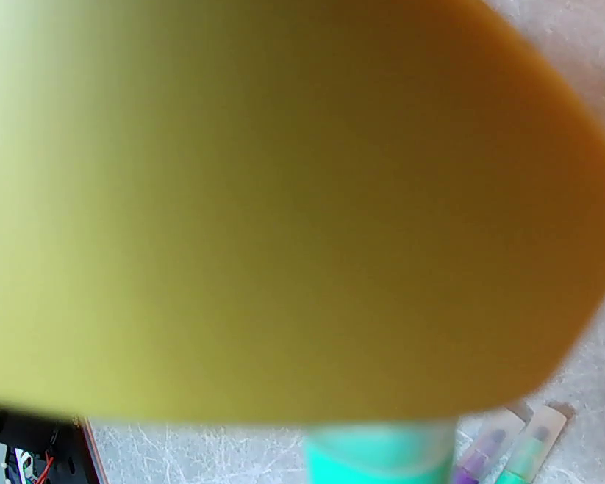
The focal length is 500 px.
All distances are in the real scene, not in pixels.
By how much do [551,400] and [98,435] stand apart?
31.3cm

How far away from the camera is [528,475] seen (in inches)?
7.57

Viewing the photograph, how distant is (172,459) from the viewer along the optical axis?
11.42 inches

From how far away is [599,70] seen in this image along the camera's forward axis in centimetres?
29.1

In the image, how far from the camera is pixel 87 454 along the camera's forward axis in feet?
1.069

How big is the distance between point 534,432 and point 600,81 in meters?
0.243

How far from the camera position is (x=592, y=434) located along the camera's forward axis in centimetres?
18.9

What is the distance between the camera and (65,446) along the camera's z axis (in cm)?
33.1

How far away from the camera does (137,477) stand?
295 millimetres

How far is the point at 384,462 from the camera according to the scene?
0.043 m

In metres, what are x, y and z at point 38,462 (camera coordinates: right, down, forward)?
(-0.232, 0.179, 0.338)

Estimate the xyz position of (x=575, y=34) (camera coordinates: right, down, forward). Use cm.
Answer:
(20.8, -16.8, 31.8)

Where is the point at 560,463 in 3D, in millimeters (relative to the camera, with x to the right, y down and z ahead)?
(118, 104, 190)

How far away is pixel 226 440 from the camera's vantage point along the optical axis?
0.280 metres
